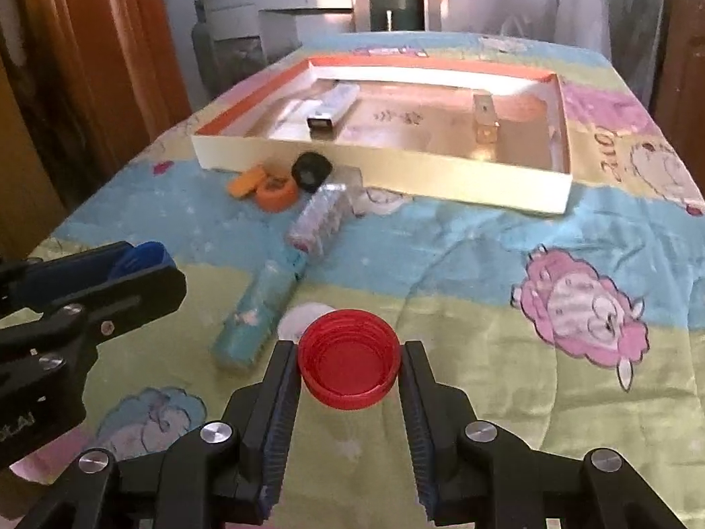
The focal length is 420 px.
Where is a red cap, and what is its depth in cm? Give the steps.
Location: (350, 367)
Edge pixels: (349, 309), (349, 410)
Size in the image = 410 − 309 = 101 px
Physical size ≈ 3.0 cm
Depth = focal length × physical size / size in the image = 420 × 3.0 / 101 = 12.5 cm
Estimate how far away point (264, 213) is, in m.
0.286
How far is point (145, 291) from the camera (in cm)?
13.2
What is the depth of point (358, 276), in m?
0.228
